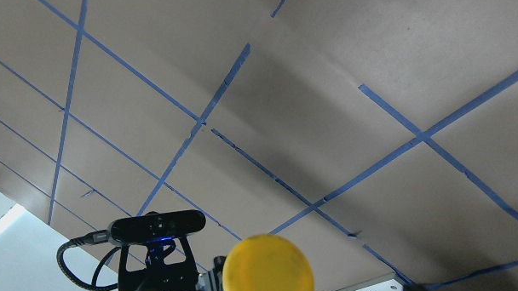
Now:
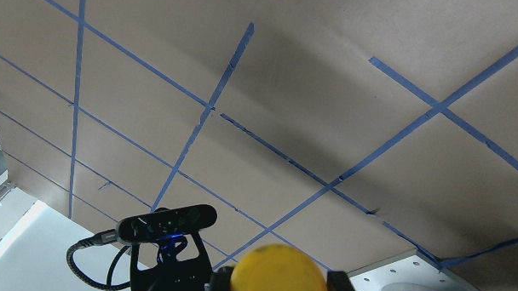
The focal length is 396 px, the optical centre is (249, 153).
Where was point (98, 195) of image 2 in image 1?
[80, 202]
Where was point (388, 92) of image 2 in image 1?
[375, 119]
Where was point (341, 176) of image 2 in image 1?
[325, 197]
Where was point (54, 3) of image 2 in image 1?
[54, 10]
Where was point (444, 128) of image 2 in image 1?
[426, 156]
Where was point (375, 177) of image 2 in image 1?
[358, 200]
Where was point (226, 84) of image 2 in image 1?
[219, 101]
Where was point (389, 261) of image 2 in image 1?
[368, 284]
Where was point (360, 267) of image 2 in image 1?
[339, 289]
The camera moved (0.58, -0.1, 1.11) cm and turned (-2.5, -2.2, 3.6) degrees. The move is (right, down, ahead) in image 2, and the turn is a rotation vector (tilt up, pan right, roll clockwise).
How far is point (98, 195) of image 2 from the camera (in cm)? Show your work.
Match in image 1: (80, 202)
Lens distortion: small
With the camera's turn undone = (80, 202) rotated by (2.5, 2.2, -3.6) degrees = (101, 194)
Shift in x = 101 − 98 = 3 px, too small to triangulate
Estimated depth ≈ 112.2 cm
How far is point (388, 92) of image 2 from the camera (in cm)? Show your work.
Match in image 1: (375, 119)
Lens distortion: small
With the camera's turn undone = (375, 119) rotated by (2.5, 2.2, -3.6) degrees = (390, 92)
Shift in x = 390 − 388 = 2 px, too small to triangulate
Estimated depth ≈ 48.8 cm
